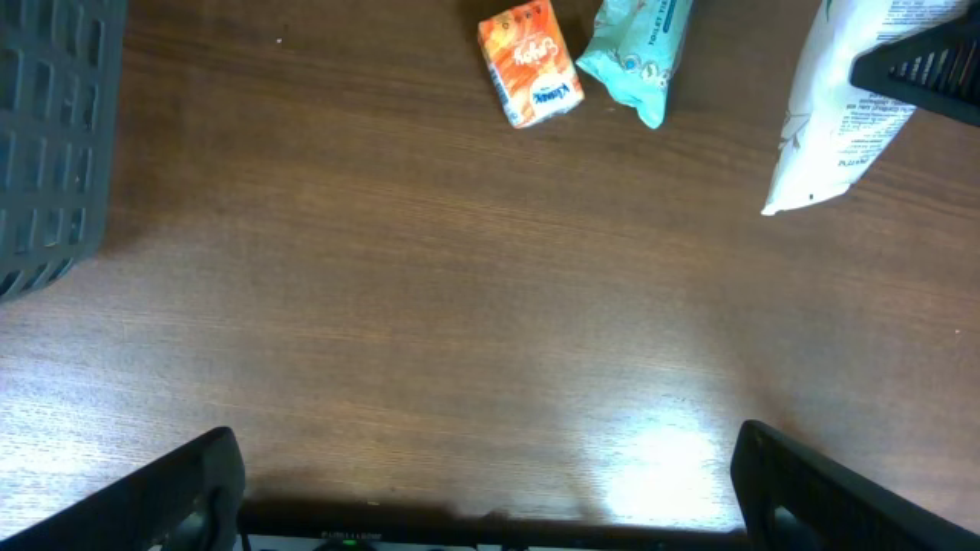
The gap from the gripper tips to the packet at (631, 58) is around 31.6 cm.
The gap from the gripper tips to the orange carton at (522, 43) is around 31.3 cm.
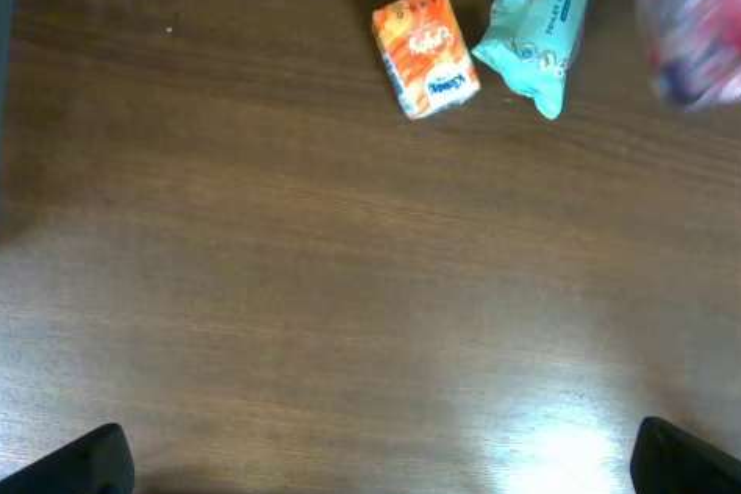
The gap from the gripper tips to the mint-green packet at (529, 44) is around 32.0 cm.
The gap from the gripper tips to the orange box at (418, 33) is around 31.4 cm.
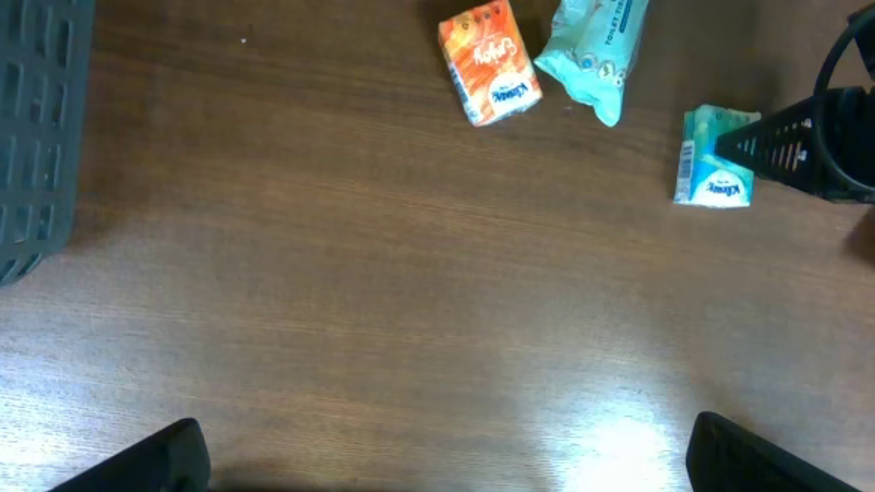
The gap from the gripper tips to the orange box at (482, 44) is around 31.4 cm.
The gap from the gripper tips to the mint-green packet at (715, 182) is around 36.6 cm.
